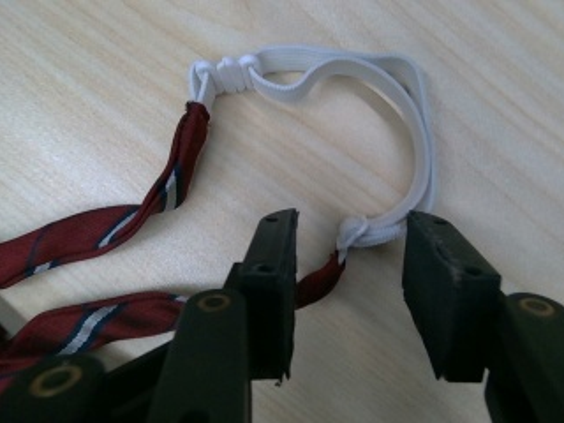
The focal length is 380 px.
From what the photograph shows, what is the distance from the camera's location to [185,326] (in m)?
0.063

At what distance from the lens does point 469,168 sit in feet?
0.375

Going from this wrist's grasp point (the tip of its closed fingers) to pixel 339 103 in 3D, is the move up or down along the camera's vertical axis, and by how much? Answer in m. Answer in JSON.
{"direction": "up", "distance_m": 0.042}

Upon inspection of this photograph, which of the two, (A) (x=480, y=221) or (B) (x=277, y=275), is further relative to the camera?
(A) (x=480, y=221)

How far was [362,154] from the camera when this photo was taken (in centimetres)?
11.7

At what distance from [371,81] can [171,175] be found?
66 millimetres

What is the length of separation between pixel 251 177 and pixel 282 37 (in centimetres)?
4.4

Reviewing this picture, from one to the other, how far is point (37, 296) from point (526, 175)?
0.524 feet

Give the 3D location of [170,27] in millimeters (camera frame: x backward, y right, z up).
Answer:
(-121, -34, 57)

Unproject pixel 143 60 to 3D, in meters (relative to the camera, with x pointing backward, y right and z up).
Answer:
(-0.122, -0.043, 0.047)

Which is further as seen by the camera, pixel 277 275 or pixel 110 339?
pixel 110 339

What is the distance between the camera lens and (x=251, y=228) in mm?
121

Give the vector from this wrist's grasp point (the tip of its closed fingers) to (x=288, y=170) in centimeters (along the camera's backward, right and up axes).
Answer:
(-0.8, -1.6, 2.1)

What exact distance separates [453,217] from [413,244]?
37mm

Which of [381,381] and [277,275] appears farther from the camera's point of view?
[381,381]

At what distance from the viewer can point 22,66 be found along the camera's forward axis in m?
0.125

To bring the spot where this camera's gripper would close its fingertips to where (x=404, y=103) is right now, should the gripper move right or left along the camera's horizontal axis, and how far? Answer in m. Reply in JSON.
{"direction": "right", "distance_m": 0.019}

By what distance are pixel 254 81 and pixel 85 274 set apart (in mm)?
81

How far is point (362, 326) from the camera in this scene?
0.119m

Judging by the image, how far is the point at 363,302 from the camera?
0.119 meters

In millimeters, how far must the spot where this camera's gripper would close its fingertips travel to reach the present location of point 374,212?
15

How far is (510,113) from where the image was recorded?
0.113m

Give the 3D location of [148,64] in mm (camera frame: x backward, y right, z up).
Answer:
(-122, -41, 46)

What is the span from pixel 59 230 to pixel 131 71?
5.3 cm

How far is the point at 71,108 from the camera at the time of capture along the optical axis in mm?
124
